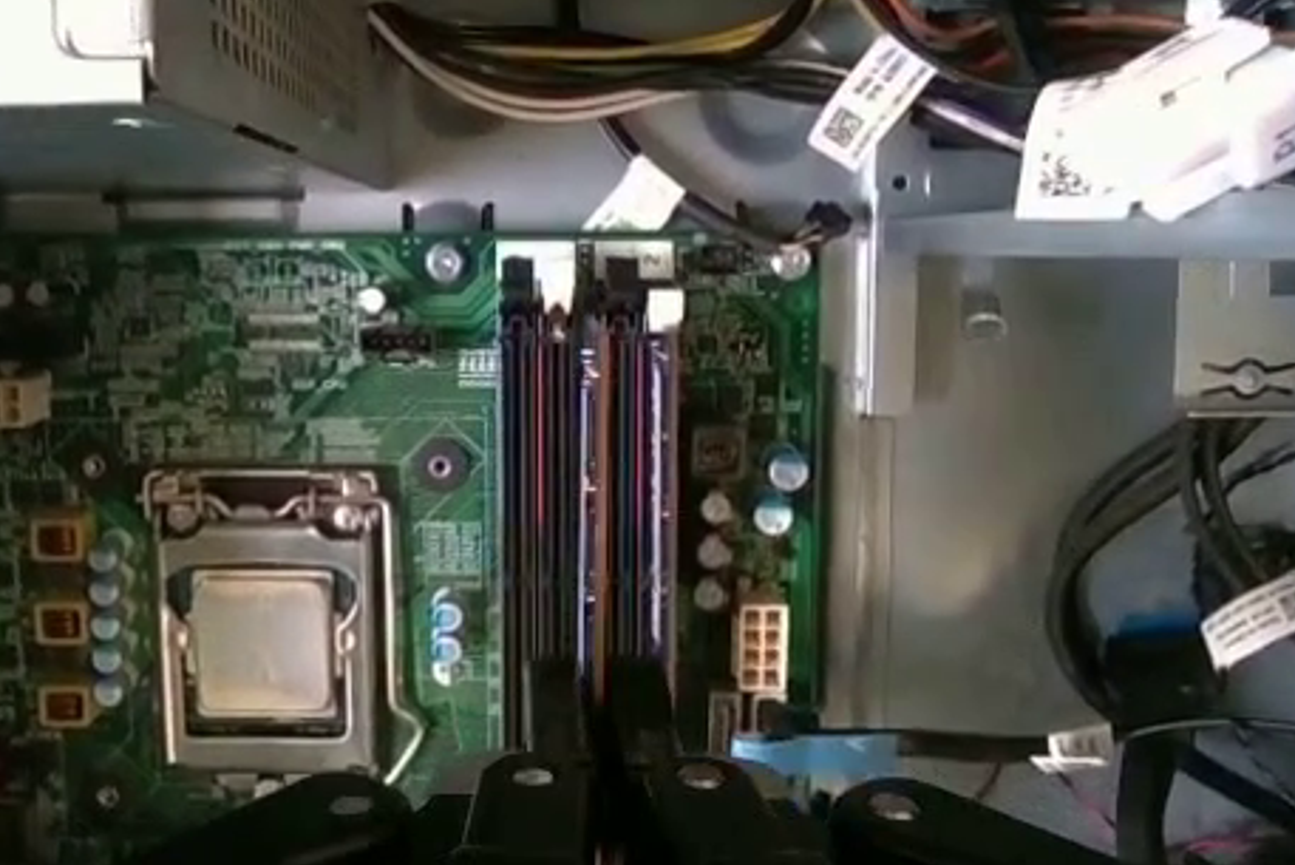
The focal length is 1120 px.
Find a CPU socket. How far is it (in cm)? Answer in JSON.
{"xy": [281, 653], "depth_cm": 24.0}
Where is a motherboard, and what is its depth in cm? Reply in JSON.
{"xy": [72, 543], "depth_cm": 23.7}
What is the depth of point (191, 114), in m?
0.10
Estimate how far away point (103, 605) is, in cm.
23.9
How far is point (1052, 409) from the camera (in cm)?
25.3
